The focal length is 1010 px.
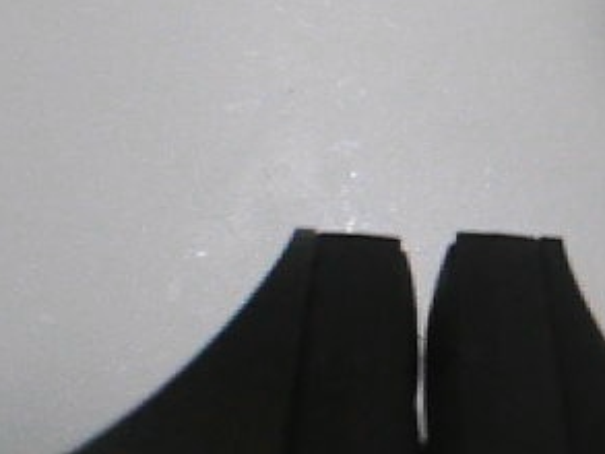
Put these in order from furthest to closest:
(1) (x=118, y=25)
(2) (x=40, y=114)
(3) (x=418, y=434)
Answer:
1. (1) (x=118, y=25)
2. (2) (x=40, y=114)
3. (3) (x=418, y=434)

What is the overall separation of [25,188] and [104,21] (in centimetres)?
9.5

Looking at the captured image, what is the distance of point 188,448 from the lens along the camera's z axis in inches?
3.16

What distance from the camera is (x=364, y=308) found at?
0.100m

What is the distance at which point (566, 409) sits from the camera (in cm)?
8.7

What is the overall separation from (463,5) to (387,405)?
1.309 ft

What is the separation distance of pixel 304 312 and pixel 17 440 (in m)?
0.279

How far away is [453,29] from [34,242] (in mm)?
200

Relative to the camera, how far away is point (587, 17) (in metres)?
0.453

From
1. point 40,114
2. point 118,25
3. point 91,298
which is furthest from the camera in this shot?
point 118,25

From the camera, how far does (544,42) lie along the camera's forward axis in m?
0.446

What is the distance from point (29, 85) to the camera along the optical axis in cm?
44.7

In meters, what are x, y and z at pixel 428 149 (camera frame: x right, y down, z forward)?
(0.051, -0.031, 0.415)

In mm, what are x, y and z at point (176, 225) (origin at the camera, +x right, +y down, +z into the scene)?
(-48, -1, 400)

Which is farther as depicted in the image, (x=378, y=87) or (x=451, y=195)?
(x=378, y=87)

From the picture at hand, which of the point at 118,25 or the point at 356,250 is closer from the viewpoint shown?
the point at 356,250

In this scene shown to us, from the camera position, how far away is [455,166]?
1.342ft

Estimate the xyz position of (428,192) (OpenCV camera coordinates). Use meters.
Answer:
(0.050, -0.013, 0.402)

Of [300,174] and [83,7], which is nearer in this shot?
[300,174]

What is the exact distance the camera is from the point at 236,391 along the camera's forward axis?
8.7 centimetres

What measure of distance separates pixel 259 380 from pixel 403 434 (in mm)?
13

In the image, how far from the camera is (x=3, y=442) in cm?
35.6

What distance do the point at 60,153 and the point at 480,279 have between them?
0.342 metres
